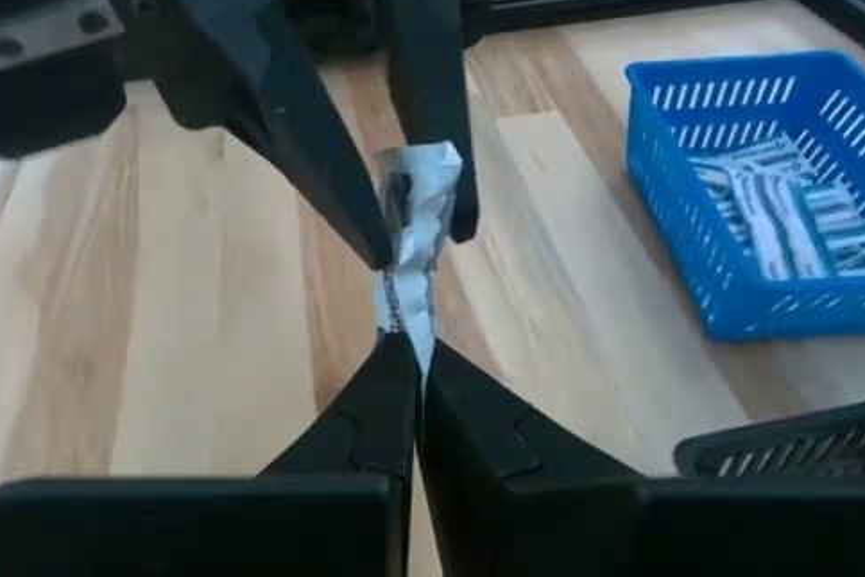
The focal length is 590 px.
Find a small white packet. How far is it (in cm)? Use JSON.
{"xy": [418, 167], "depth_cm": 9.7}
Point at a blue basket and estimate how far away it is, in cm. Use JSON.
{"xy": [711, 104], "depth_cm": 31.4}
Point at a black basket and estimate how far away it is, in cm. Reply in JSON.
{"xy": [860, 441], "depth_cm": 18.6}
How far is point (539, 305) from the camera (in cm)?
27.6
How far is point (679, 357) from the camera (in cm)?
25.3
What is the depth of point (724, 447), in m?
0.175
